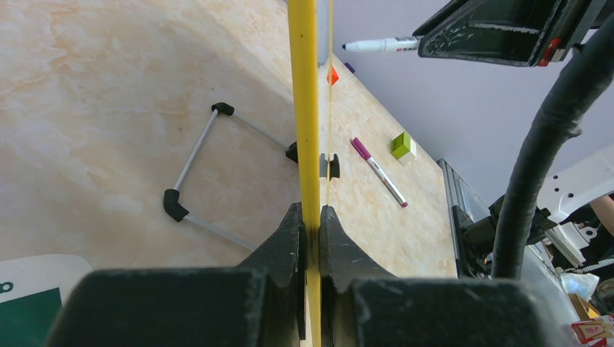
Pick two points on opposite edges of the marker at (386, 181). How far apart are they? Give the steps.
Physical span: about 14.2 cm
Edge pixels: (353, 139), (406, 206)
Span in pixels = sqrt((406 - 353)^2 + (206 - 139)^2) = 85 px
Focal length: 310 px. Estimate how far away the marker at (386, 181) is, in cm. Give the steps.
Depth = focal length * physical span / span in pixels = 310 * 14.2 / 85 = 51.8 cm
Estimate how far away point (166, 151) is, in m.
0.26
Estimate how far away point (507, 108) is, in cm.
76.7
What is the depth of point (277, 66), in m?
0.50
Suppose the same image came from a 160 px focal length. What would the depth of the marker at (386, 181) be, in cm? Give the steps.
Depth = focal length * physical span / span in pixels = 160 * 14.2 / 85 = 26.7 cm
